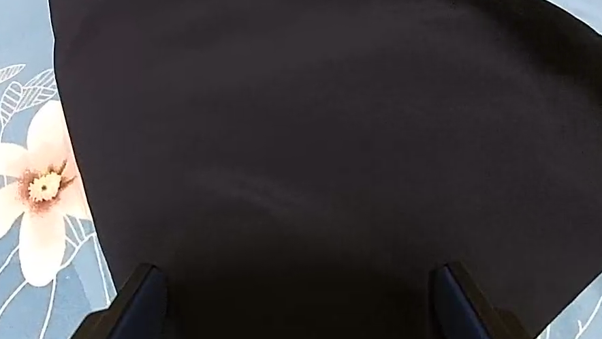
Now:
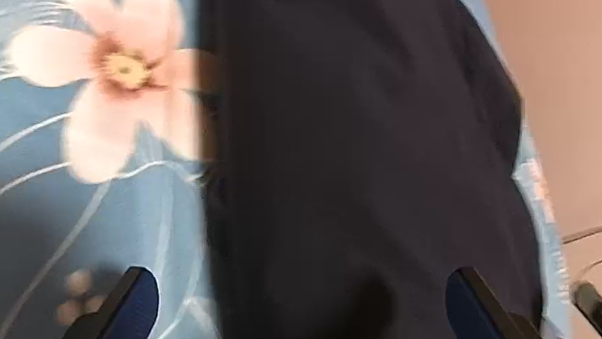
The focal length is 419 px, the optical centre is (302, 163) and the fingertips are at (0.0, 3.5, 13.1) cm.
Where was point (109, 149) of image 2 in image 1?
[51, 251]
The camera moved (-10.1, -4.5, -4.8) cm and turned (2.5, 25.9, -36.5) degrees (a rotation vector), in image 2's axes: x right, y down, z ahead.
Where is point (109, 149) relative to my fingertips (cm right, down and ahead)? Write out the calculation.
In image 1: (51, 251)
Lens distortion: too large to triangulate
Depth ≈ 14.1 cm
Right of the camera ≈ -7.0 cm
Down from the camera ≈ -0.5 cm
Offset = (right, down, depth) - fingertips = (-7.0, -0.5, 14.1) - (0.0, 3.5, 13.1) = (-7.0, -4.0, 1.0) cm
Between the fingers? no
